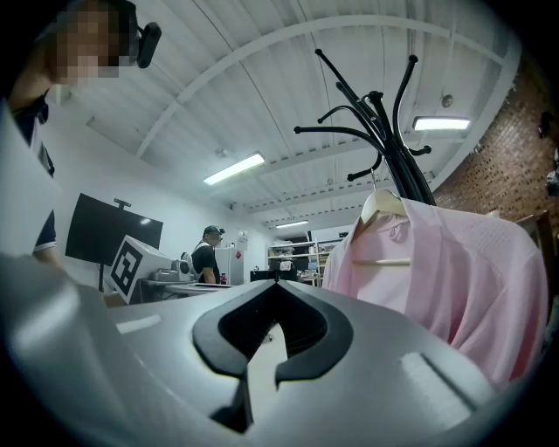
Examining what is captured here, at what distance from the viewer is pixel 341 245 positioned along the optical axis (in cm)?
32.7

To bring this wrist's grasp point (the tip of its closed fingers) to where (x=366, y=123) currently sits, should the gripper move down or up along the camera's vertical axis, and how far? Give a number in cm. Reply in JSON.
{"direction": "up", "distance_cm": 28.8}

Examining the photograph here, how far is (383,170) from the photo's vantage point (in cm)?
246.1

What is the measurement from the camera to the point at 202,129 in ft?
5.002

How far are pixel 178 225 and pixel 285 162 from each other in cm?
243.4

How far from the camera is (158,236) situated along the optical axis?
1.472 m

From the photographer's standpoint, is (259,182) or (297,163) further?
(259,182)

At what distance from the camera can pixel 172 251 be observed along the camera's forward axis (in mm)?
2098

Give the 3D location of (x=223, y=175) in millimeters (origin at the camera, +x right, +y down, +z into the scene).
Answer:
(-891, -681, 1923)

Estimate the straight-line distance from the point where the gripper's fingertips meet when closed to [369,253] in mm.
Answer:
230

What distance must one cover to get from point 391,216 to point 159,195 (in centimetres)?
307.8

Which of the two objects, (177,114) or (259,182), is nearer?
(177,114)

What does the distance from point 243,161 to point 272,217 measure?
265.5 cm

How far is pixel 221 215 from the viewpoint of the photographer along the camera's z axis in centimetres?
332.2

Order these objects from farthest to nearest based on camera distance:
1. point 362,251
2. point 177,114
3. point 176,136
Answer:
point 176,136
point 177,114
point 362,251

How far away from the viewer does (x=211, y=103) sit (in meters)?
1.195

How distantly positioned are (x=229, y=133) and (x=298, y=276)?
3.618 m

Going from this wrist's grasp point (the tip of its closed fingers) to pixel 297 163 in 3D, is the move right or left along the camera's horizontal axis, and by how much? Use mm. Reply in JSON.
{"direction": "right", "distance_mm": 308}

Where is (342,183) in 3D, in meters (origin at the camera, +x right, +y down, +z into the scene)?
(1.555, -0.854, 3.018)

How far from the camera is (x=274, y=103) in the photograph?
1.297 meters

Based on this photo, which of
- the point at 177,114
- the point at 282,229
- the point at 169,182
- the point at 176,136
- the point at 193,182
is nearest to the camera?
the point at 177,114

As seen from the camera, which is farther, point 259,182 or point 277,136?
point 259,182

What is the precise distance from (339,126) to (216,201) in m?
3.133

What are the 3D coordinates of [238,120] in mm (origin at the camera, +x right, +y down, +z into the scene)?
(-562, -1310, 1490)

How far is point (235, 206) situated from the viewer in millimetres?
3753

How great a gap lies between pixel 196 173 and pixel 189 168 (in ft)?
0.633

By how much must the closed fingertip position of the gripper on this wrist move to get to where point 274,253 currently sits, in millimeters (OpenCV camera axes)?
(-162, 1100, 4092)
